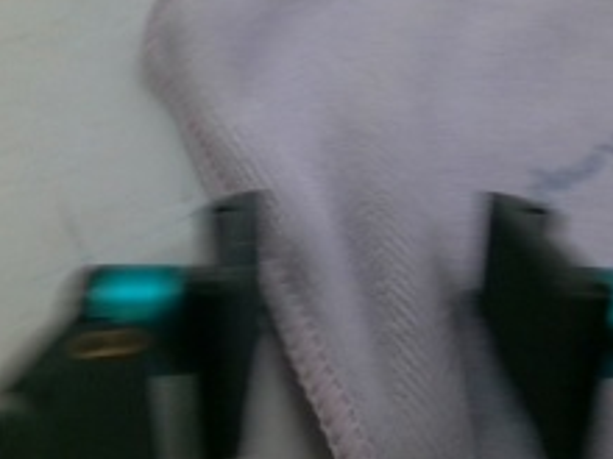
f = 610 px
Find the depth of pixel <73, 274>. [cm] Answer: 11.2 cm
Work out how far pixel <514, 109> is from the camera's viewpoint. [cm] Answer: 12.6 cm
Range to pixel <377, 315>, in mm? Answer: 94 mm
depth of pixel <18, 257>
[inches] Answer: 4.5 in
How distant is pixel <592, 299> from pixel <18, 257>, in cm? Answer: 9.7 cm
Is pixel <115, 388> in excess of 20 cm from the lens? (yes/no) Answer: no
